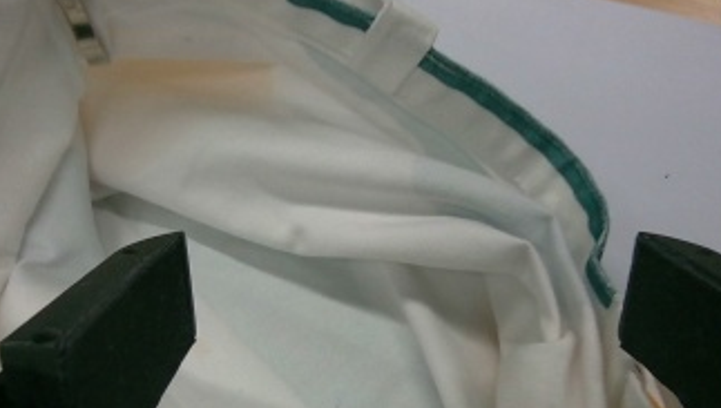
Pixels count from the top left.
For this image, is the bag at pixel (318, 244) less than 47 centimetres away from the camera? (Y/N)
Y
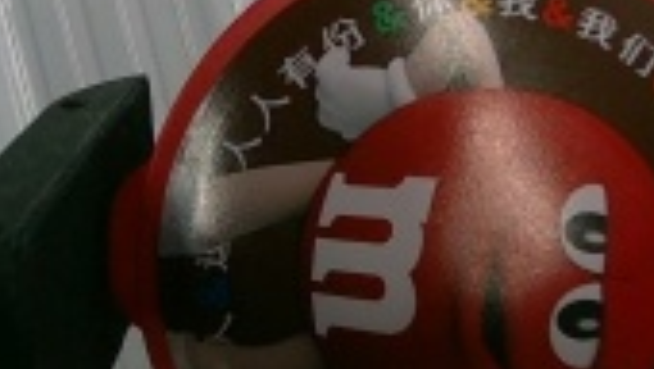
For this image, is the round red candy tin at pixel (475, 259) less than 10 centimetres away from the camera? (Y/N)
Y
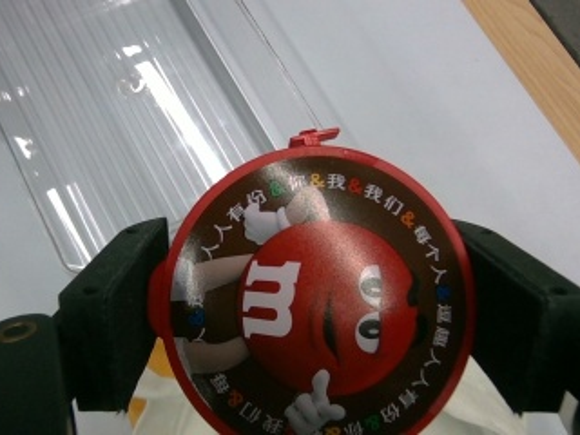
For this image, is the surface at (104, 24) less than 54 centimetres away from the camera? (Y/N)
Y
